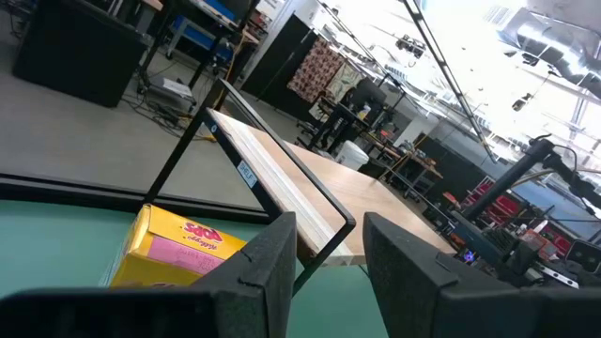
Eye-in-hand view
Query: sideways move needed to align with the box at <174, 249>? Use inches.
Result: left: 3.1 in
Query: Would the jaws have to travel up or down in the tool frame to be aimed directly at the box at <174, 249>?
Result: down
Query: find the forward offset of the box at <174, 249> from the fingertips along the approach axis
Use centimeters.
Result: approx. 4.0 cm
